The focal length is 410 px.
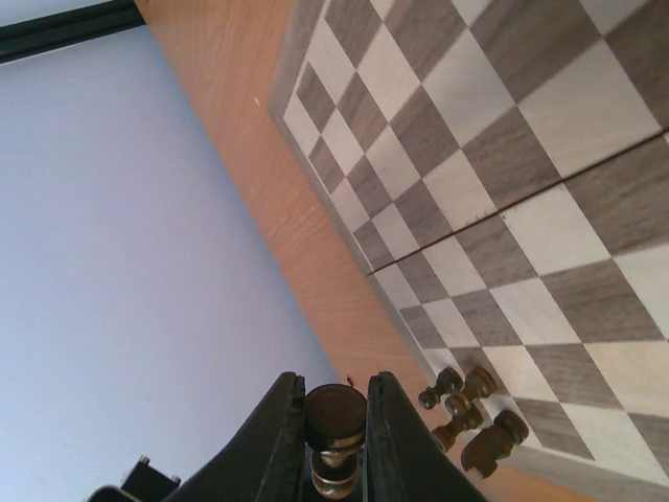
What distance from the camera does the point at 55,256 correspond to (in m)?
0.541

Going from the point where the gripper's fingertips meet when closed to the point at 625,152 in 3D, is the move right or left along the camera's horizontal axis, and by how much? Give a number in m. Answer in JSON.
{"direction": "right", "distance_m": 0.078}

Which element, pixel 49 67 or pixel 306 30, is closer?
pixel 306 30

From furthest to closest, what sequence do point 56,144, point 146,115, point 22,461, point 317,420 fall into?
point 146,115, point 56,144, point 22,461, point 317,420

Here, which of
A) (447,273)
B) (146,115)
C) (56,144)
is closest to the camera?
(447,273)

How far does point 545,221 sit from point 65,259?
1.944ft

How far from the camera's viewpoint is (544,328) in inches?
6.55

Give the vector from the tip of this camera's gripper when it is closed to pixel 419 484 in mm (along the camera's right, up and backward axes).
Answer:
(9, 3, 45)

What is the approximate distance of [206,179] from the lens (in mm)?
622

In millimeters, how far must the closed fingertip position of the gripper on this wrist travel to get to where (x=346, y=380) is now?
493

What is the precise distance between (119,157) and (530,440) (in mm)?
604

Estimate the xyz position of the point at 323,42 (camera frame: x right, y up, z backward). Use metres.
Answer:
(-0.005, 0.102, -0.201)

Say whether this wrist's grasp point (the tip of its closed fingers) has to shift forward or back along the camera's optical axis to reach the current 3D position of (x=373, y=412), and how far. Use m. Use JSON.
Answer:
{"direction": "back", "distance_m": 0.025}

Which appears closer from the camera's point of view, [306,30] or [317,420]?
[317,420]

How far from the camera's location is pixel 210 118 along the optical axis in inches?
20.49

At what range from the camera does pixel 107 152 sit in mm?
582

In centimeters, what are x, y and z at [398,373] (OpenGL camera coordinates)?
(6.2, -11.9, -39.1)

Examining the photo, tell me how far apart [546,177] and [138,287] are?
0.559 m

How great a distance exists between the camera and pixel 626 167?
111 mm

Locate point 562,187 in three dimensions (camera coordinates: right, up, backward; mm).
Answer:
(73, 20, -130)

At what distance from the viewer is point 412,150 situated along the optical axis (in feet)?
0.601

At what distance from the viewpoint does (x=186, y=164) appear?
616 millimetres

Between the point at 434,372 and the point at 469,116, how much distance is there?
17.8 centimetres

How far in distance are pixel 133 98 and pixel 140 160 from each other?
97mm

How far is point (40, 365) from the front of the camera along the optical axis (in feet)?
1.694

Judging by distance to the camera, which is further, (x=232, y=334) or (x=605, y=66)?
(x=232, y=334)

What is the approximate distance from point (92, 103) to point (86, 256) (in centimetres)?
22.4
